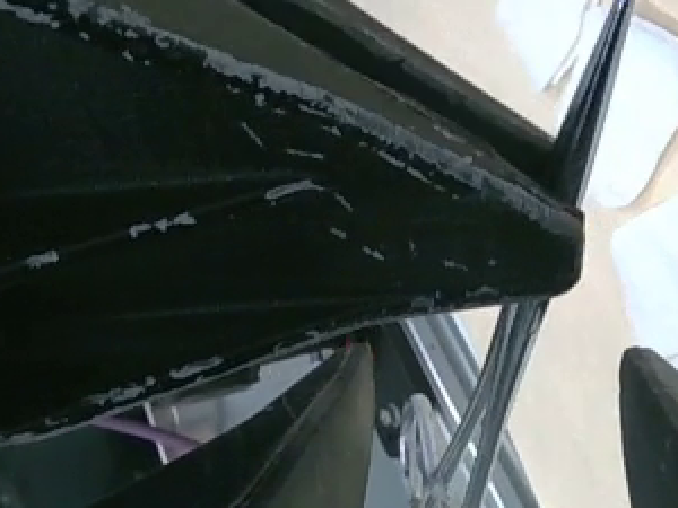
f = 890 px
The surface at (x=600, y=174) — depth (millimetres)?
approx. 300 mm
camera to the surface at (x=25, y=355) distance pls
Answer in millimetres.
approx. 103 mm
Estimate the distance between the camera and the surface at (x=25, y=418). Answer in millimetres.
approx. 105 mm
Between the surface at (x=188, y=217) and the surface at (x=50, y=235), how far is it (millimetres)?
approx. 13 mm
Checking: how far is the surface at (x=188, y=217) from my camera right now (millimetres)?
approx. 95 mm
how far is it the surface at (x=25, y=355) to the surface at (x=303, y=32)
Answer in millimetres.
approx. 46 mm
